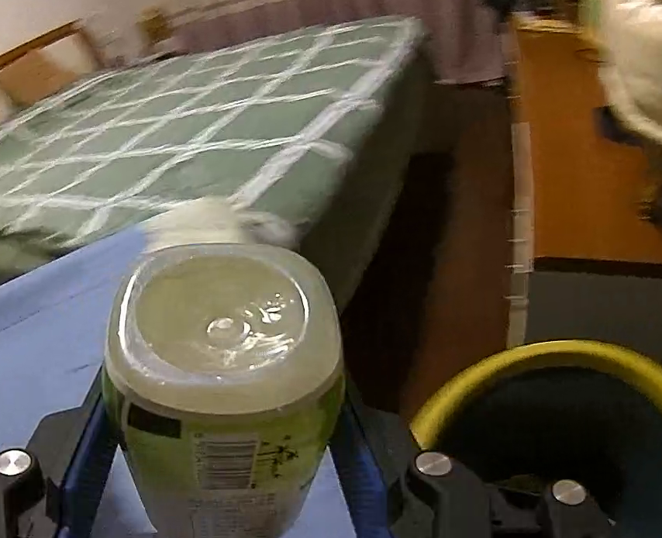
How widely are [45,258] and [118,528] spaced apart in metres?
0.946

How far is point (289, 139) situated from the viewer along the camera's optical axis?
1.064m

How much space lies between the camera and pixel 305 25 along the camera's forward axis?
9.056 ft

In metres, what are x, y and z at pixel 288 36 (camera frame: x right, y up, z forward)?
(-0.158, 1.098, 2.066)

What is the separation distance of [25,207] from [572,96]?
4.876ft

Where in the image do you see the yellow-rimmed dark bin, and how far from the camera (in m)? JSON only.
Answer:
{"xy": [582, 446], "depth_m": 0.340}

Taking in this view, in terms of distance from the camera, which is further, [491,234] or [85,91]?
[85,91]

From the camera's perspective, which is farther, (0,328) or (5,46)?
(5,46)

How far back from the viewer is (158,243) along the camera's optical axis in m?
0.434

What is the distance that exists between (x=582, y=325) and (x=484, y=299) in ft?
2.828

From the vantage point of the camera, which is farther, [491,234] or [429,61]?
[429,61]

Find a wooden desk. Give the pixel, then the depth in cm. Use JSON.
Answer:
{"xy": [582, 167], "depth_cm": 74.0}

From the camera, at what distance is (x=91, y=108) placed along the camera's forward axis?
201.9cm

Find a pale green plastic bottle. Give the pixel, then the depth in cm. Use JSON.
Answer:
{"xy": [225, 407], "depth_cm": 7.8}

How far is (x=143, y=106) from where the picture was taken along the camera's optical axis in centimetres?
173.1

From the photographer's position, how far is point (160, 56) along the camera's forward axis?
3.080 m

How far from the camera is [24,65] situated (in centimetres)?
213.2

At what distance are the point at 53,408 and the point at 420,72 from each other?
6.050ft

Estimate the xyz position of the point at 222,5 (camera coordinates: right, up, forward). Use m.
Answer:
(-0.666, 1.811, 2.848)

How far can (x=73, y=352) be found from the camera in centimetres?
34.8
